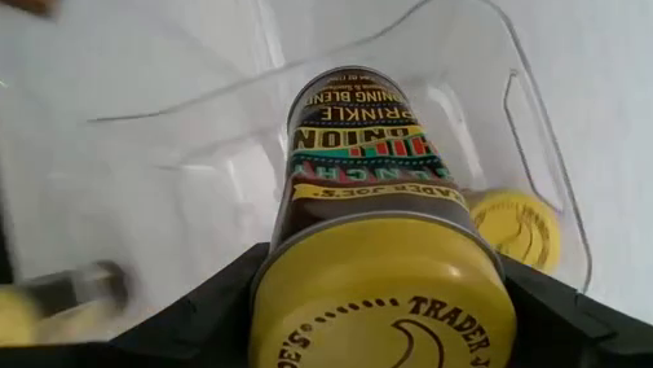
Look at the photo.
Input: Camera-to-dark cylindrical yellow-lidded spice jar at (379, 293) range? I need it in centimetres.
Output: 6.6 cm
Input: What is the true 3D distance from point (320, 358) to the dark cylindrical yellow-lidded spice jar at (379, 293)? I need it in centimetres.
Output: 1.7 cm
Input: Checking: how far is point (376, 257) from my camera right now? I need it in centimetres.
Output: 6.7 cm
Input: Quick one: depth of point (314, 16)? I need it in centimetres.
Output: 34.1 cm
